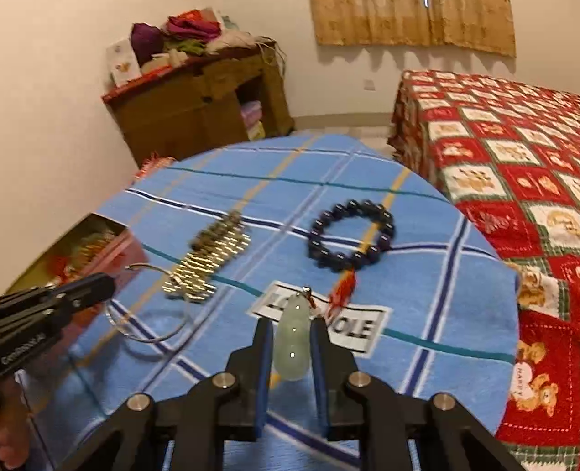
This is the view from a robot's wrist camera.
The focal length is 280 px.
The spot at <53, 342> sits 0.11 m from the camera.
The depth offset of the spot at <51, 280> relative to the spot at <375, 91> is -1.60 m.
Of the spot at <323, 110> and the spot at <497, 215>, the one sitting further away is the spot at <323, 110>.
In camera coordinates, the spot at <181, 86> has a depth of 1.05 m.
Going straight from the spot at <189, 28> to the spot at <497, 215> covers 1.70 m.
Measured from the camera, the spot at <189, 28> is 1.19 m away.
